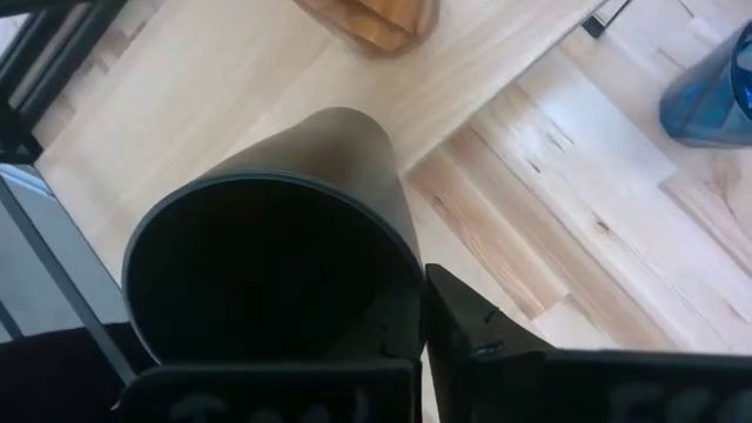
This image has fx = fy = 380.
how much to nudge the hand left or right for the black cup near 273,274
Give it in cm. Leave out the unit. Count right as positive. -5.1
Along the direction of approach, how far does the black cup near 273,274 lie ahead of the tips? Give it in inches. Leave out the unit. 1.3
